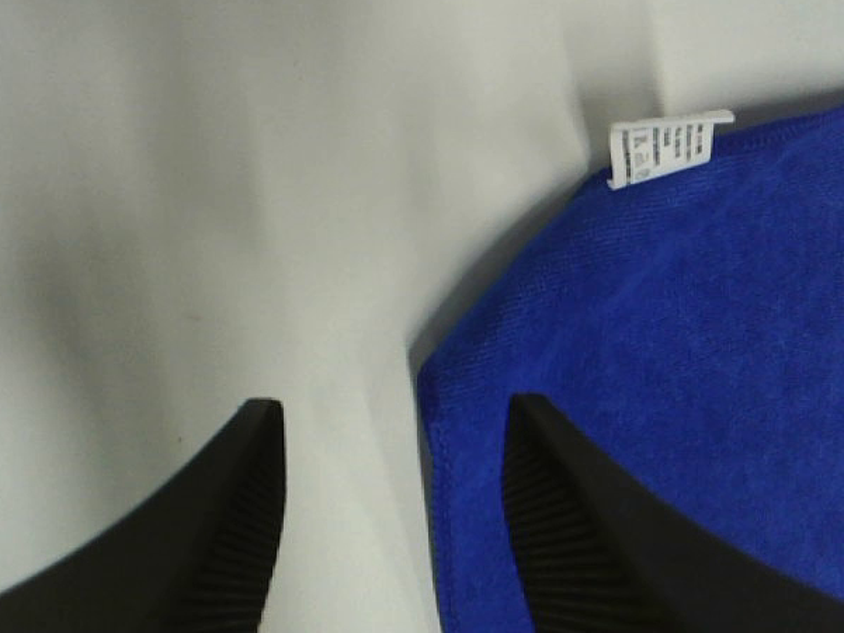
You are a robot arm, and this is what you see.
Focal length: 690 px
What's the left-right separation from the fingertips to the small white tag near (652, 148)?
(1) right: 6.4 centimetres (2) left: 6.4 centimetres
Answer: 1
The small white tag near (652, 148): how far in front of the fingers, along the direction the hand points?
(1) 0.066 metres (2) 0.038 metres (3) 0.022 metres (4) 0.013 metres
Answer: 1
